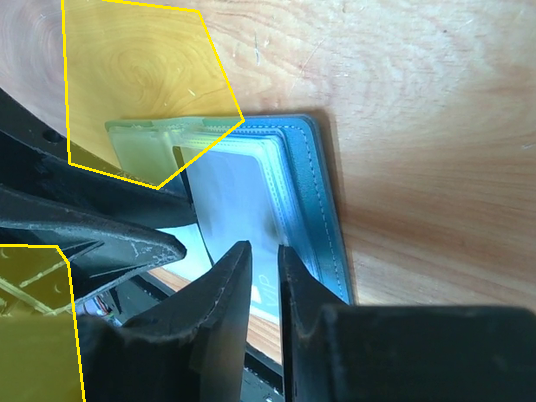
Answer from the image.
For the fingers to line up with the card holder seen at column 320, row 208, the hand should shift 0.8 inches to the right.
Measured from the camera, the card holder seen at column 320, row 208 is 5.1 inches away.
